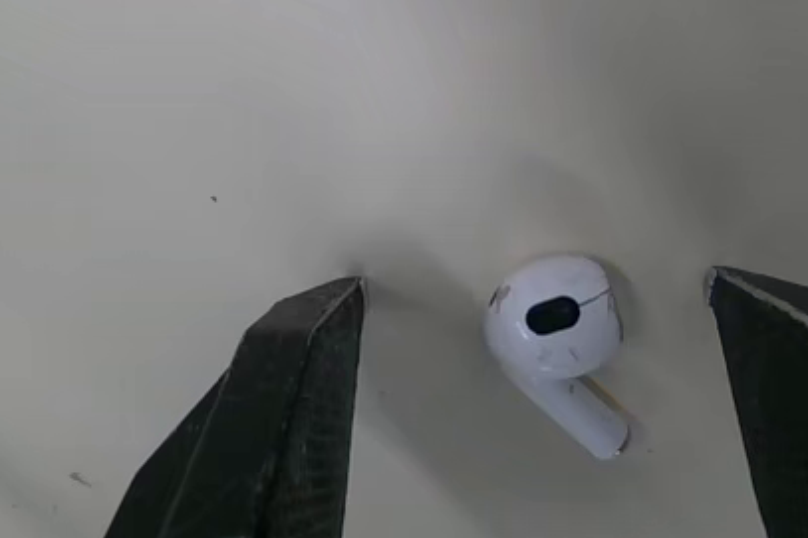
how wide the white earbud at (554, 328) is? Answer in cm. 1.5 cm
